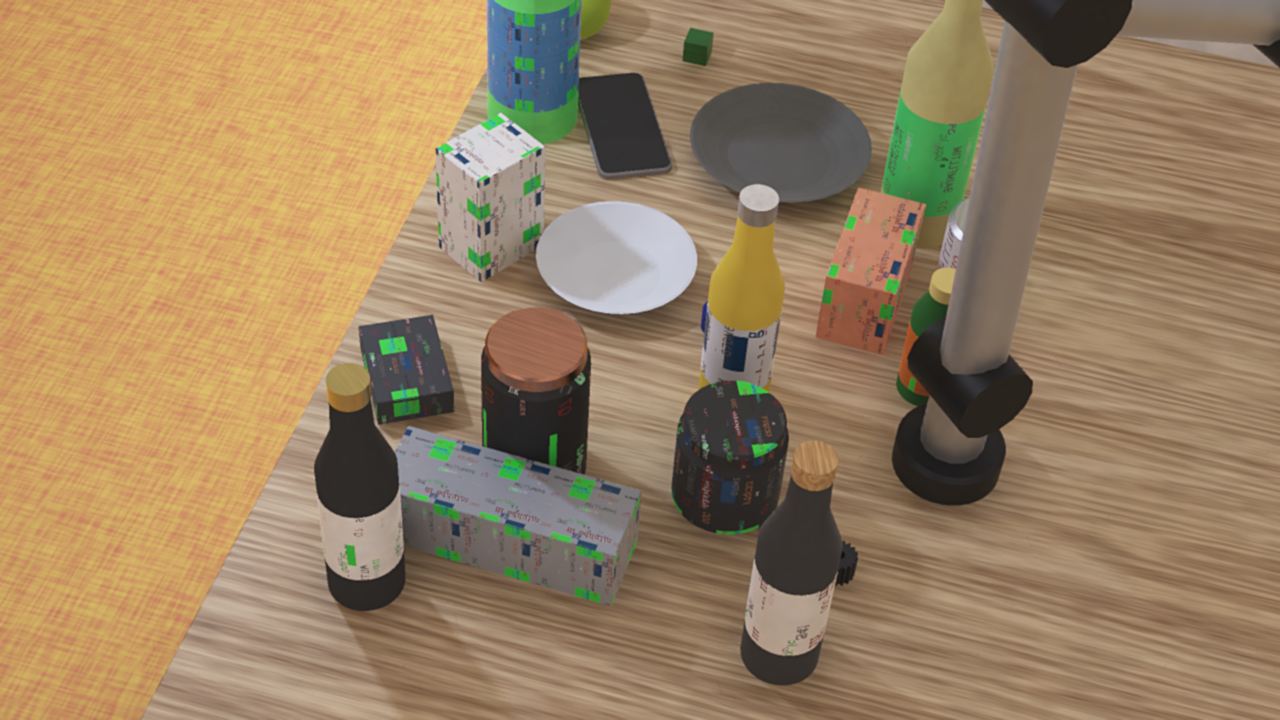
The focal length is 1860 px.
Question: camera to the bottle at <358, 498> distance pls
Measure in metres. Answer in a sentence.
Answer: From the viewpoint of this photo, the bottle at <358, 498> is 1.32 meters away.

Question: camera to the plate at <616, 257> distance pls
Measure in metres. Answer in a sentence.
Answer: From the viewpoint of this photo, the plate at <616, 257> is 1.69 meters away.

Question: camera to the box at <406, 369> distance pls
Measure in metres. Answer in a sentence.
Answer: From the viewpoint of this photo, the box at <406, 369> is 1.56 meters away.

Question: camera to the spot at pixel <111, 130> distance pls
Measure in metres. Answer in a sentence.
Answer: From the viewpoint of this photo, the spot at pixel <111, 130> is 2.83 meters away.

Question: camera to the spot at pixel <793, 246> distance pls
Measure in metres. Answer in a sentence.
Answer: From the viewpoint of this photo, the spot at pixel <793, 246> is 1.72 meters away.

